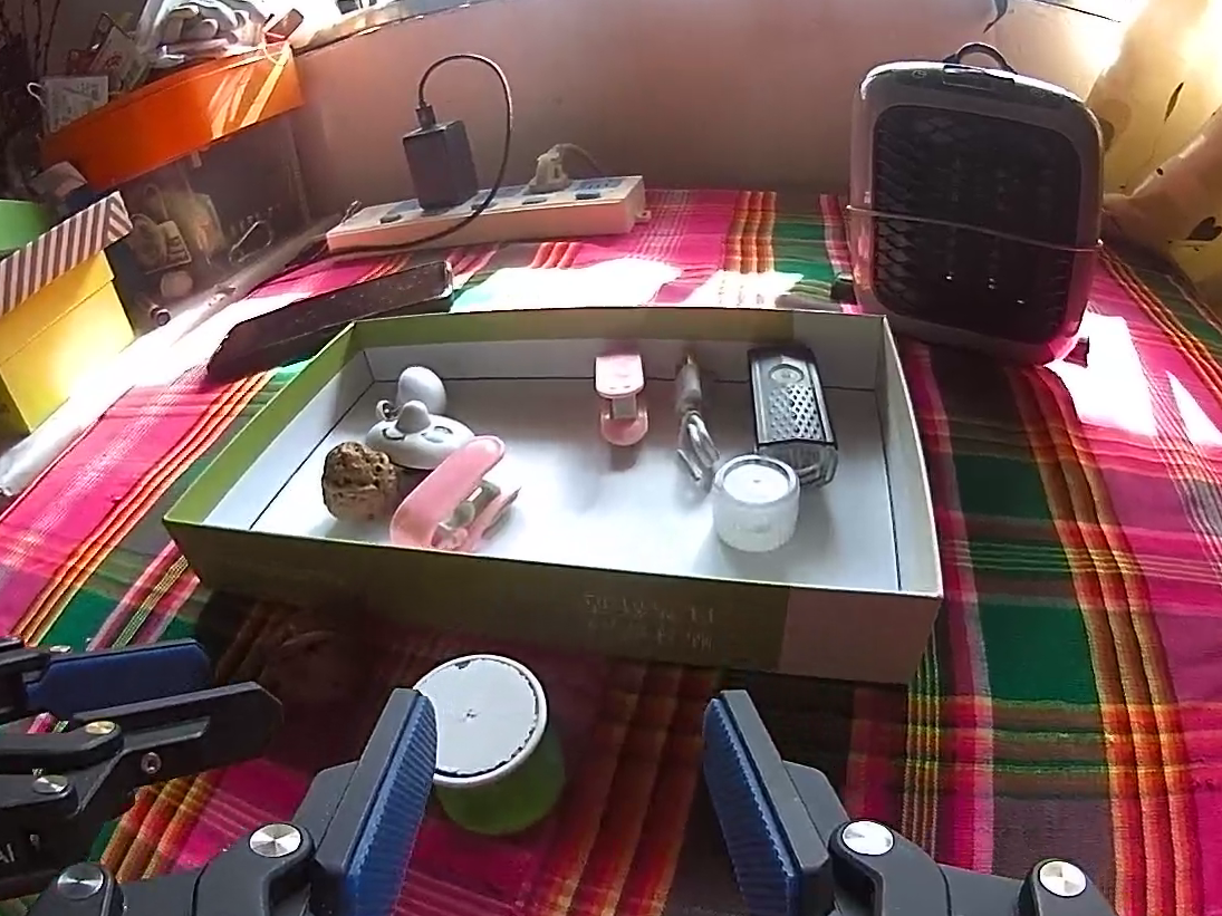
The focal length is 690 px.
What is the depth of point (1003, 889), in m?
0.07
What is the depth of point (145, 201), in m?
0.53
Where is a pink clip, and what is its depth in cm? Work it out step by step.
Position in the image: (453, 508)
Endpoints: (428, 474), (488, 532)
Span in the image = √((488 − 428)² + (532 − 474)²) = 83 px
Physical span ≈ 2.8 cm
Distance = focal length × physical span / span in the image = 690 × 2.8 / 83 = 23.3 cm
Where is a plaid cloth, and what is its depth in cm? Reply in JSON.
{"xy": [1110, 558], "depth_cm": 17.8}
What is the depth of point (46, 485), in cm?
34.0
